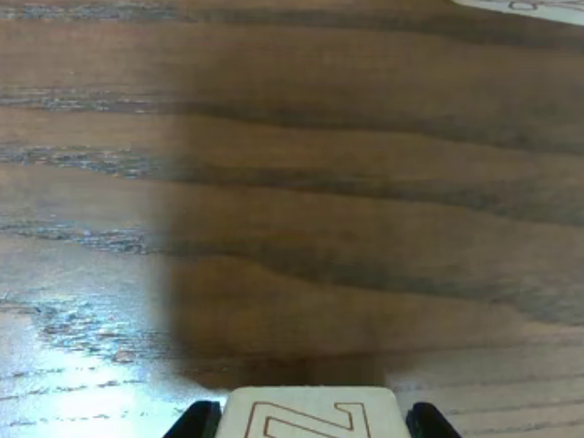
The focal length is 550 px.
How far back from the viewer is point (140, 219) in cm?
10.1

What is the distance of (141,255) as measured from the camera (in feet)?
0.334

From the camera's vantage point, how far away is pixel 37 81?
0.315 feet

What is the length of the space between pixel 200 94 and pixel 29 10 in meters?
0.031

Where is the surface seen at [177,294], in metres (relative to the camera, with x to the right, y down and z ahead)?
(-0.022, 0.014, 0.103)

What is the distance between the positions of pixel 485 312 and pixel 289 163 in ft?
0.160

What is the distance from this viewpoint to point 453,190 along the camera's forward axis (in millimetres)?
102

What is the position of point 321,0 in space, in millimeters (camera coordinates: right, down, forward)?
(5, -38, 96)

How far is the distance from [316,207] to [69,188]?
0.146 feet

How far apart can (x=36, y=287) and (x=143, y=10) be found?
0.176 feet

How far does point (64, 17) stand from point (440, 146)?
0.069m

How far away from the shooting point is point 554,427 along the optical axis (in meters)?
0.111

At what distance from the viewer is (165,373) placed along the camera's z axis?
106 mm

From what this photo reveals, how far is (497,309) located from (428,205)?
1.01 inches

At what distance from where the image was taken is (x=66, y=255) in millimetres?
101

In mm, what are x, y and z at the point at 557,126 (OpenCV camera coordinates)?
(50, -17, 101)

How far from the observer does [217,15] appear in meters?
0.095

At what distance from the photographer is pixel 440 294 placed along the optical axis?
0.105m
